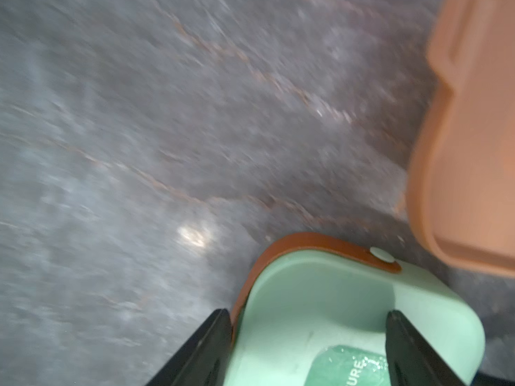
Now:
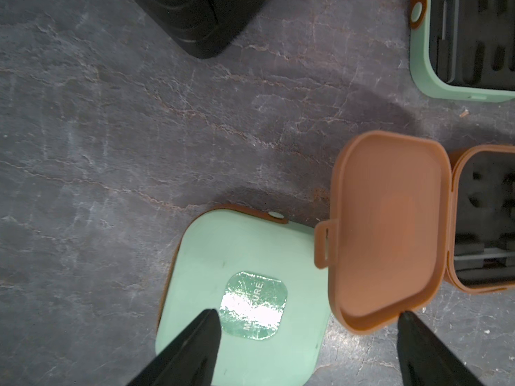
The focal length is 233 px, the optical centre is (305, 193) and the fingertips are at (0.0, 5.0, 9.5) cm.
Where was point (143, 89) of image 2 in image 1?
[151, 0]
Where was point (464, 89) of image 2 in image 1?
out of view
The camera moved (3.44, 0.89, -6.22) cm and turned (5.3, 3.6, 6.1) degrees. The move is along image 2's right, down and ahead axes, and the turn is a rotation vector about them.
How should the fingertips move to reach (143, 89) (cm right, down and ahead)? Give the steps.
Same point in image 1: (151, 0)
Lens distortion: small
Corrected for the turn = (151, 0) rotated by (-5.3, -3.6, -6.1) degrees = (122, 43)
Disparity in y = 43 - 89 = -46 px
Pixels from centre = 43 - 193 = -150 px
Depth = (focal length * move down - pixels from centre * move ahead) / disparity = (233 * 0.89 - (-150) * (-6.22)) / (-46) = (207.37 - 933) / (-46) = -725.63 / (-46) = 15.8 cm
Right of the camera ≈ -11.0 cm
Down from the camera ≈ -6.6 cm
From the fingertips = (right, down, depth) - fingertips = (-11.0, -6.6, 15.8) - (0.0, 5.0, 9.5) = (-11.0, -11.6, 6.3) cm
Between the fingers? no
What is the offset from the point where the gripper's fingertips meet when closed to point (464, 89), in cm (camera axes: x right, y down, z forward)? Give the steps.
Same point in image 1: out of view, so can't triangulate
Depth by eye ≈ 17.3 cm
Right of the camera ≈ 11.8 cm
Down from the camera ≈ -7.2 cm
From the fingertips = (right, down, depth) - fingertips = (11.8, -7.2, 17.3) - (0.0, 5.0, 9.5) = (11.8, -12.2, 7.8) cm
Between the fingers? no
